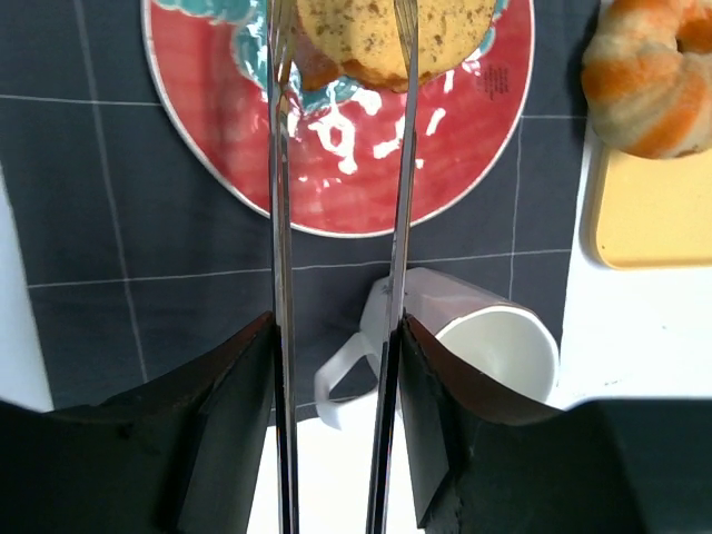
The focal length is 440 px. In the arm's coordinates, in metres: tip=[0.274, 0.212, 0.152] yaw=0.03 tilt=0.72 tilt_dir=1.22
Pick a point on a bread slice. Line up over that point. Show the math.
Bread slice: at (345, 33)
Spot straight below the gripper: (290, 264)
Gap right in the picture ≈ 0.032 m
Gap up in the picture ≈ 0.120 m
Picture right, in the arm's axes = (cos(yaw), sin(yaw)) = (cos(0.03), sin(0.03)) = (1.000, 0.030)
Picture up, in the arm's axes = (-sin(yaw), cos(yaw)) = (-0.030, 1.000)
Move = gap right · picture right + gap up · picture up = 0.032 · (1.000, 0.030) + 0.120 · (-0.030, 1.000) = (0.028, 0.121) m
New position = tip + move = (0.274, 0.212) + (0.028, 0.121) = (0.302, 0.333) m
Distance to move = √(0.028² + 0.121²) = 0.124 m
Lined up before moving (within 0.02 m)? 0.124 ≥ 0.02, so no
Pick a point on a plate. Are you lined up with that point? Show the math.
Plate: at (367, 178)
Spot straight below the gripper: (290, 264)
Gap right in the picture ≈ 0.051 m
Gap up in the picture ≈ 0.046 m
Picture right, in the arm's axes = (cos(yaw), sin(yaw)) = (cos(0.03), sin(0.03)) = (1.000, 0.030)
Picture up, in the arm's axes = (-sin(yaw), cos(yaw)) = (-0.030, 1.000)
Move = gap right · picture right + gap up · picture up = 0.051 · (1.000, 0.030) + 0.046 · (-0.030, 1.000) = (0.050, 0.048) m
New position = tip + move = (0.274, 0.212) + (0.050, 0.048) = (0.324, 0.260) m
Distance to move = √(0.050² + 0.048²) = 0.069 m
Lined up (within 0.02 m)? 0.069 ≥ 0.02, so no
